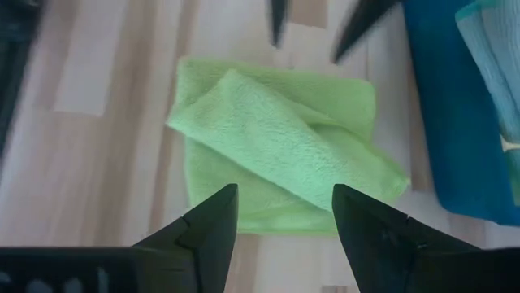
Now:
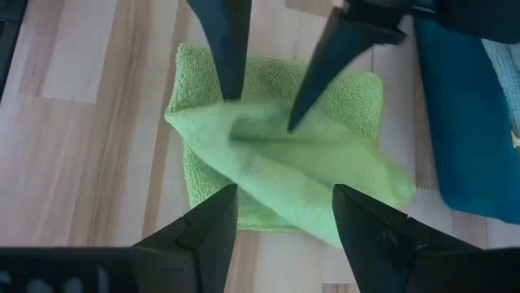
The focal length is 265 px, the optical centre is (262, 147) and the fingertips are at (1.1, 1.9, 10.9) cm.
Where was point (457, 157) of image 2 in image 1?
[451, 160]
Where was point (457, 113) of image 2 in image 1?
[449, 117]
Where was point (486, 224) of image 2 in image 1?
[483, 225]
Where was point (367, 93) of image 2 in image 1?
[361, 99]
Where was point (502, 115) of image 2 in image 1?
[491, 118]
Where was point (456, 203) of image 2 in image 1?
[451, 205]
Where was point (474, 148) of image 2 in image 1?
[467, 150]
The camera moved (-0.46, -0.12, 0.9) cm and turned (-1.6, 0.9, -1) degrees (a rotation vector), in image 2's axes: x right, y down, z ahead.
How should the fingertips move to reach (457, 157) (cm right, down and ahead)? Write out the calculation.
Same point in image 1: (451, 160)
Lens distortion: small
Without the rotation = (451, 160) rotated by (1.6, -0.9, 1) degrees = (444, 156)
Disparity in x = 444 - 457 = -13 px
Pixels from centre = 444 - 262 = 182 px
Depth = (focal length * move right - pixels from centre * move ahead) / disparity = (265 * (-0.46) - 182 * 0.9) / (-13) = (-121.9 - 163.8) / (-13) = -285.7 / (-13) = 22.0 cm
Right of the camera ~ 16.4 cm
Down from the camera ~ 0.8 cm
From the fingertips = (right, down, depth) - fingertips = (16.4, 0.8, 22.0) - (1.1, 1.9, 10.9) = (15.3, -1.1, 11.1) cm
Between the fingers? no
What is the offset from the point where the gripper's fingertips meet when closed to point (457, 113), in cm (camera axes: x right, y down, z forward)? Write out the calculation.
Same point in image 1: (449, 117)
Lens distortion: small
Without the rotation = (449, 117) rotated by (1.6, -0.9, 1) degrees = (444, 113)
Disparity in x = 444 - 457 = -13 px
Pixels from centre = 444 - 262 = 182 px
Depth = (focal length * move right - pixels from centre * move ahead) / disparity = (265 * (-0.46) - 182 * 0.9) / (-13) = (-121.9 - 163.8) / (-13) = -285.7 / (-13) = 22.0 cm
Right of the camera = (x - centre x) * depth / focal length = (457 - 262) * 22.0 / 265 = 16.2 cm
Down from the camera = (y - centre y) * depth / focal length = (113 - 147) * 22.0 / 265 = -2.8 cm
From the fingertips = (right, down, depth) - fingertips = (16.2, -2.8, 22.0) - (1.1, 1.9, 10.9) = (15.1, -4.7, 11.1) cm
Between the fingers? no
